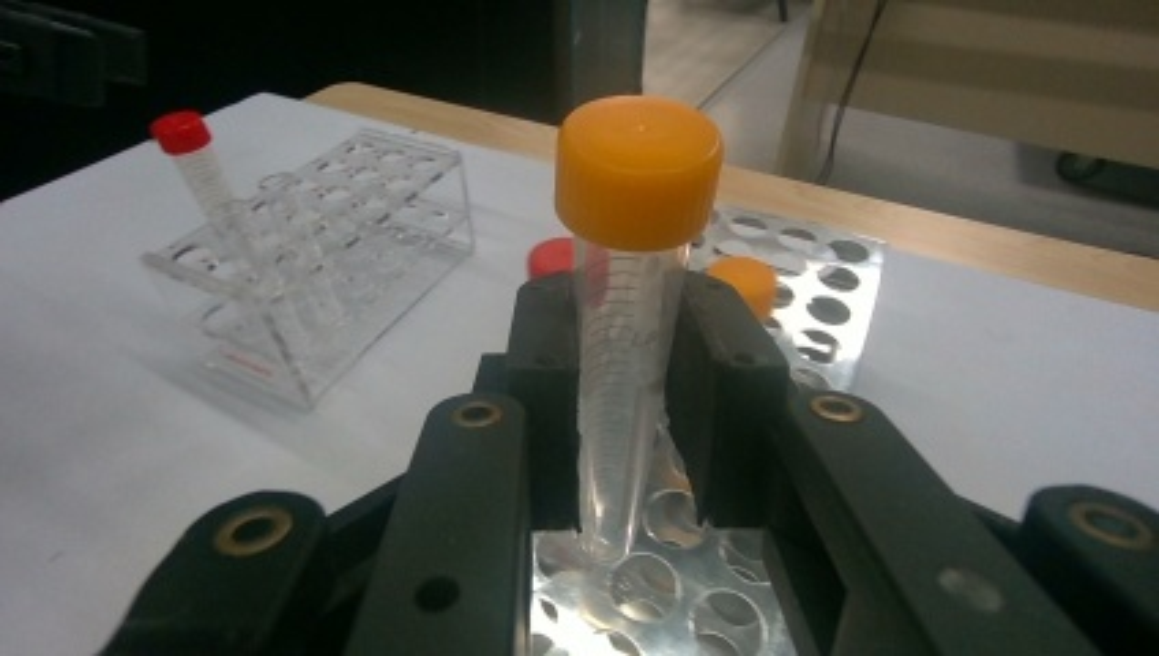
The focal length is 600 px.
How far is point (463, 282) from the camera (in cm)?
37.8
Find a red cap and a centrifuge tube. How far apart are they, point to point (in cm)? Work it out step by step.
Red cap: pixel (179, 129), depth ≈ 25.5 cm
Centrifuge tube: pixel (641, 151), depth ≈ 6.6 cm
Gap across the image ≈ 19.2 cm
Depth gap = 25.5 − 6.6 = 18.9 cm
Distance = √(gap across the image² + depth gap²) = √(19.2² + 18.9²) = 26.9 cm
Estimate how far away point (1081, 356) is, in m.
0.33
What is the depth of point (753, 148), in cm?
198.5
